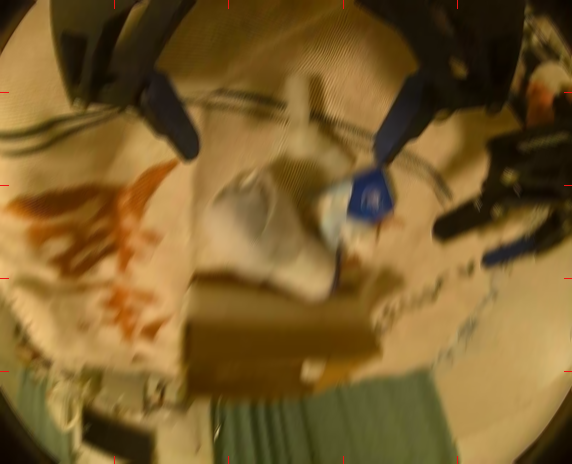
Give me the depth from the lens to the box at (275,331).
Roughly 184 millimeters.
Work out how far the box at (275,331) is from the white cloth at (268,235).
Roughly 107 millimeters.
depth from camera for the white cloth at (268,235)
Roughly 128 millimeters.
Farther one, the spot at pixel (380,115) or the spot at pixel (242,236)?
The spot at pixel (380,115).
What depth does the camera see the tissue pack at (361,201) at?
Roughly 181 millimeters.
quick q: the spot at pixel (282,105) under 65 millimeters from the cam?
No.
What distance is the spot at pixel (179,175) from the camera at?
Roughly 147 millimeters.
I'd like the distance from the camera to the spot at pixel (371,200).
Roughly 182 millimeters.
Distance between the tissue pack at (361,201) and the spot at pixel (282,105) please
Roughly 101 millimeters.
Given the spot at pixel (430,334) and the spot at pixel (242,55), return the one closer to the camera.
The spot at pixel (242,55).
